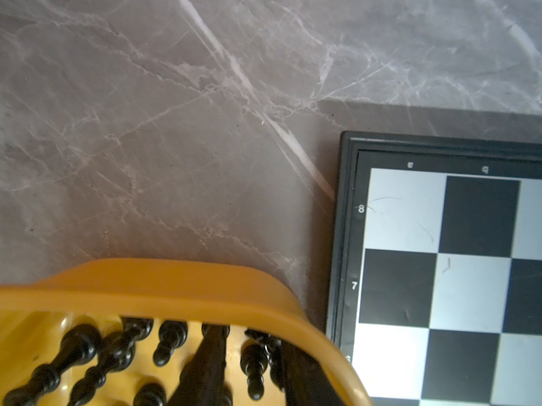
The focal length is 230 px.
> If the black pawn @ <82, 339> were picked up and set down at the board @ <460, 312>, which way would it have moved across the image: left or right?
right
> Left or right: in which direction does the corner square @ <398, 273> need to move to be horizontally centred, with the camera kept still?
left
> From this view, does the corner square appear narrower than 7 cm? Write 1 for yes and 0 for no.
1
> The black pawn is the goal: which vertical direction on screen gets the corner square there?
down
